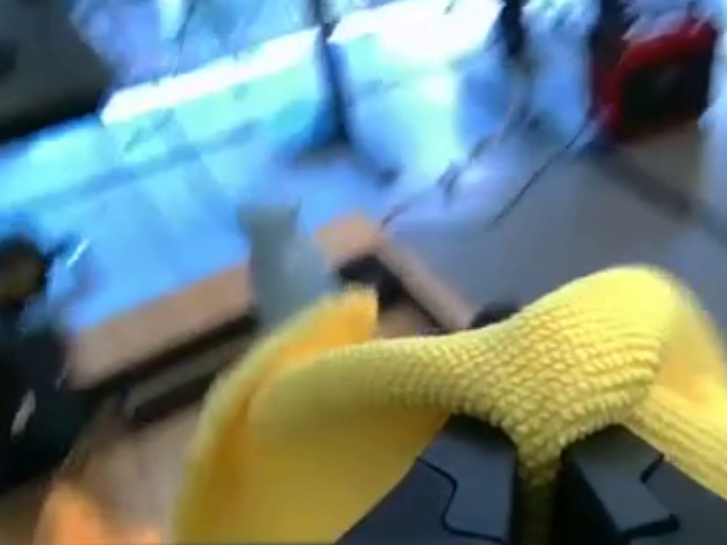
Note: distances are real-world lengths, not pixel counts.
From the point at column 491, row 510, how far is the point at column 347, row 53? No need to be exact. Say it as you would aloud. Three hundred fifty-five centimetres.
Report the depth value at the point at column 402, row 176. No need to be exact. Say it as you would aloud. Two hundred sixty-four centimetres.
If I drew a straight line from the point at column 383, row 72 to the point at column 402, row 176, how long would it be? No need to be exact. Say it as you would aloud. Eighty-eight centimetres.
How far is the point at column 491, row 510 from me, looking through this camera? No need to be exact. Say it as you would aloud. Six centimetres.
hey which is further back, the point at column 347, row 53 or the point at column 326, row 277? The point at column 347, row 53.
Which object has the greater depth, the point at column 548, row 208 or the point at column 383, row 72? The point at column 383, row 72.
